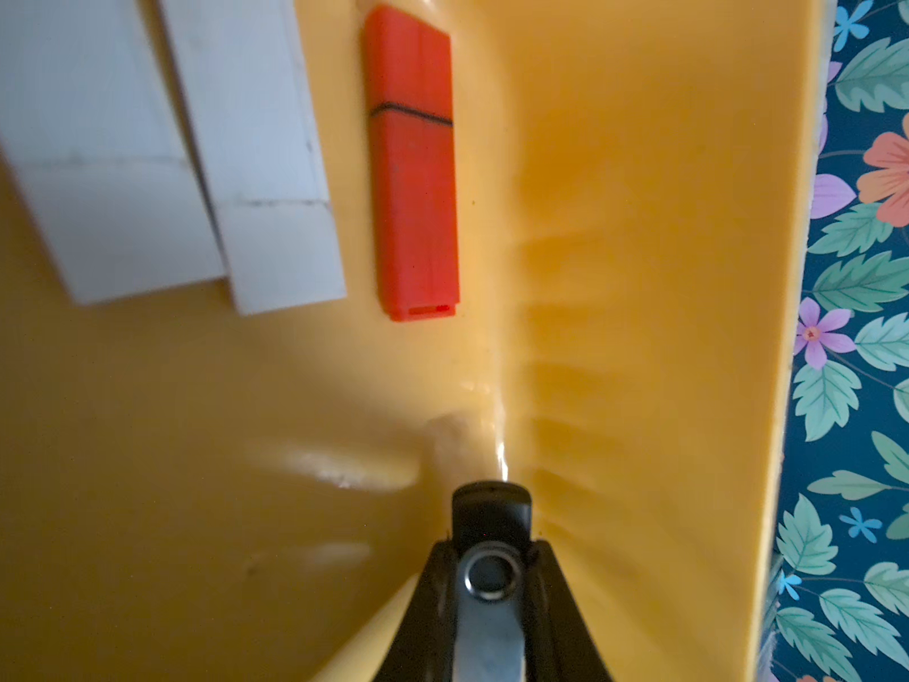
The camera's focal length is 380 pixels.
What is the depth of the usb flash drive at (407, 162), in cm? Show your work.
Physical size ≈ 1.7 cm
Edge pixels: (372, 164), (454, 161)
Size in the image = √((454 - 372)² + (164 - 161)²) = 82 px
Depth = focal length · physical size / size in the image = 380 · 1.7 / 82 = 7.9 cm
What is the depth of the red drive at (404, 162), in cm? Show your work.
Physical size ≈ 1.8 cm
Edge pixels: (370, 164), (454, 160)
Size in the image = √((454 - 370)² + (164 - 160)²) = 84 px
Depth = focal length · physical size / size in the image = 380 · 1.8 / 84 = 8.1 cm
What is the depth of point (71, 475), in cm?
5.6
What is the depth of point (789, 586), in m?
0.417
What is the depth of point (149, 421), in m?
0.061
